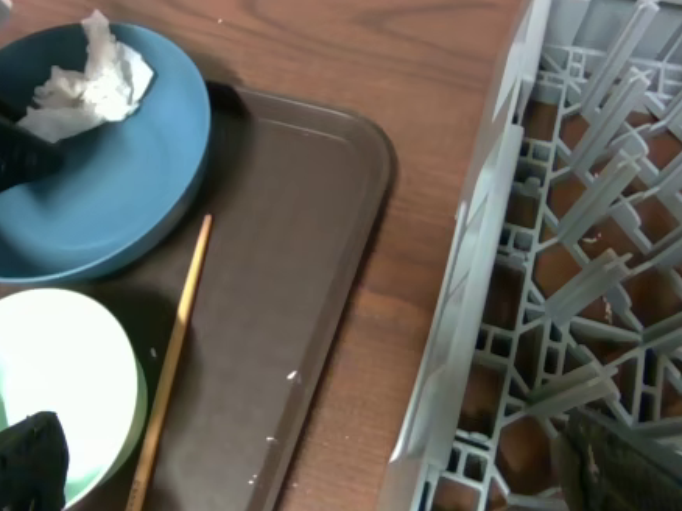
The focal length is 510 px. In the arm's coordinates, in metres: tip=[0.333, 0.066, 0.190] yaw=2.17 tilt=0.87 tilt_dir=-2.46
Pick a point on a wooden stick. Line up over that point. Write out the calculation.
Wooden stick: at (144, 471)
Where the gripper would land: (337, 488)
Gap right in the picture ≈ -0.108 m
Gap up in the picture ≈ 0.008 m
Picture right, in the arm's axes = (cos(yaw), sin(yaw)) = (cos(2.17), sin(2.17)) = (-0.564, 0.826)
Picture up, in the arm's axes = (-sin(yaw), cos(yaw)) = (-0.826, -0.564)
Move = gap right · picture right + gap up · picture up = -0.108 · (-0.564, 0.826) + 0.008 · (-0.826, -0.564) = (0.054, -0.094) m
New position = tip + move = (0.333, 0.066) + (0.054, -0.094) = (0.387, -0.028) m
Length of the move = √(0.054² + (-0.094)²) = 0.108 m
Lined up before the move (within 0.02 m)? 0.108 ≥ 0.02, so no
